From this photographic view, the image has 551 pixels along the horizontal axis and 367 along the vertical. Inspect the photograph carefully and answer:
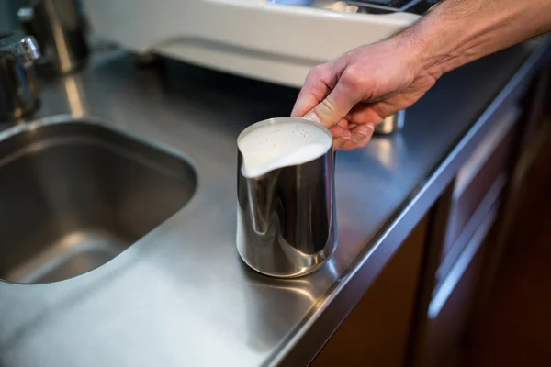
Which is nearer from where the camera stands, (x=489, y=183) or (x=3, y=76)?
(x=3, y=76)

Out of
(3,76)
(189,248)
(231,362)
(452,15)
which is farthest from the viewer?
(3,76)

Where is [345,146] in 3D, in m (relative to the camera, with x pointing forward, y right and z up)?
(0.59, 0.08, 0.04)

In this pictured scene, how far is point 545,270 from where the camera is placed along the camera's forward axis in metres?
1.42

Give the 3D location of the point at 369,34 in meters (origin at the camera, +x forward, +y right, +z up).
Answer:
(0.58, 0.11, 0.18)

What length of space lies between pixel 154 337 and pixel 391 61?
0.38 metres

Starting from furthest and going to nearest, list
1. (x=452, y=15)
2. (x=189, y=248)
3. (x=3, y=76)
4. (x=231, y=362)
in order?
1. (x=3, y=76)
2. (x=452, y=15)
3. (x=189, y=248)
4. (x=231, y=362)

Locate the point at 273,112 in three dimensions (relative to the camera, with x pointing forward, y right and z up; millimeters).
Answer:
(740, -3, 108)

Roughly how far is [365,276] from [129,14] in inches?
22.1

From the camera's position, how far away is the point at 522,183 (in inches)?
47.4

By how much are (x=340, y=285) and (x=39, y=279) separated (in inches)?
19.0

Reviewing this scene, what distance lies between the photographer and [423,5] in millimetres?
624

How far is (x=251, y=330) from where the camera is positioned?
0.41 meters

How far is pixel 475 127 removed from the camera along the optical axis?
66 cm

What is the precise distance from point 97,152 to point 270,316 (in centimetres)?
46

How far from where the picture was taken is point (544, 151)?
1644mm

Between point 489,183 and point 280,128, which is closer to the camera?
point 280,128

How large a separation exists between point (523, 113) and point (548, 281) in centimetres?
66

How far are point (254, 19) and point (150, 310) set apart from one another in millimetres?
392

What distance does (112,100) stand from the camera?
0.79 metres

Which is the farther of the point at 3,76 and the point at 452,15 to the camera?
the point at 3,76

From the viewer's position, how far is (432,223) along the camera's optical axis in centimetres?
66

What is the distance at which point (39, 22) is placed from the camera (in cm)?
82
